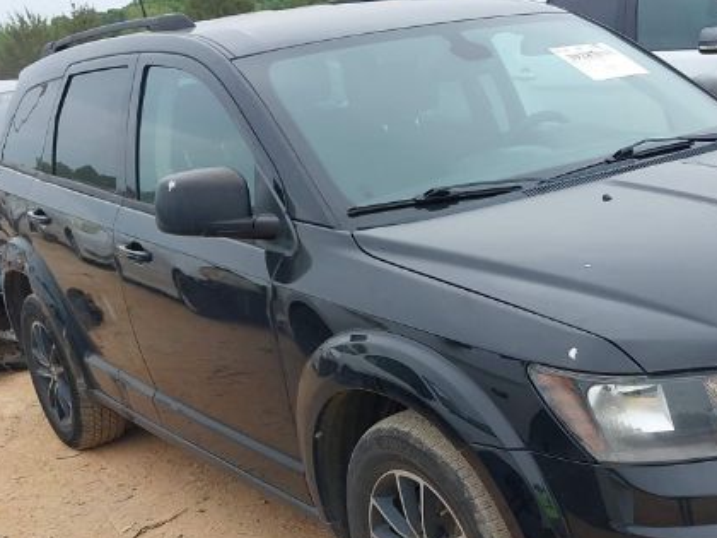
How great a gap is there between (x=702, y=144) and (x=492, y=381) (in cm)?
153

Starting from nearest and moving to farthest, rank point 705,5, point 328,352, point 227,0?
point 328,352 < point 705,5 < point 227,0

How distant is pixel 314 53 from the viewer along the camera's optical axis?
381 centimetres

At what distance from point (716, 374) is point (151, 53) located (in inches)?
104

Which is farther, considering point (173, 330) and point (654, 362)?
point (173, 330)

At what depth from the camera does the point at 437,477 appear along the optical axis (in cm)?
277

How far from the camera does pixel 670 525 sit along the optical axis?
2.31 m

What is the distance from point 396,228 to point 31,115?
2847 mm

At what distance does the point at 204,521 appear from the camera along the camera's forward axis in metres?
4.58

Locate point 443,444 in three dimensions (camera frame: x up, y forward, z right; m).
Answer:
(-0.43, 2.77, 0.21)

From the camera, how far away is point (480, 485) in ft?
8.79

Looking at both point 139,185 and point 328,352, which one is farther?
point 139,185

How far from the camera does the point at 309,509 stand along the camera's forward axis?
11.6 feet

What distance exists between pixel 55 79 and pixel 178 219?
226 centimetres

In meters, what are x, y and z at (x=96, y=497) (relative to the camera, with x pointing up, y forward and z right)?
(-1.00, 5.09, -1.14)

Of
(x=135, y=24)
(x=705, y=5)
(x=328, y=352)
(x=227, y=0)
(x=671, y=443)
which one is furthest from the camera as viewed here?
(x=227, y=0)

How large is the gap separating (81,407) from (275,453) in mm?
2048

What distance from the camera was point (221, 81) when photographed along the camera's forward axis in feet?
12.3

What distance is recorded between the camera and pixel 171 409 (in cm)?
425

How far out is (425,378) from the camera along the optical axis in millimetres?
2726

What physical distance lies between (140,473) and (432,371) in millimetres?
2888

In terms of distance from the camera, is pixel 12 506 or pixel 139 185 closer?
pixel 139 185

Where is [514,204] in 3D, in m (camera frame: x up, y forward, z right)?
(0.18, 3.23, 0.44)
